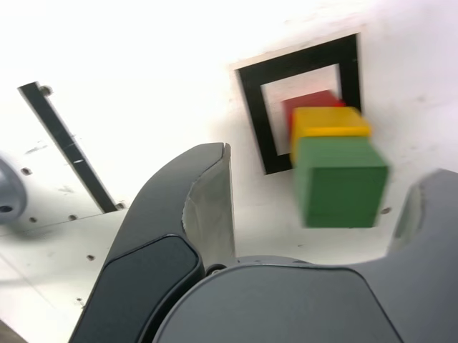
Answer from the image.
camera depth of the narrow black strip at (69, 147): 27.7 centimetres
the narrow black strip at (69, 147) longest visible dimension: 14.9 centimetres
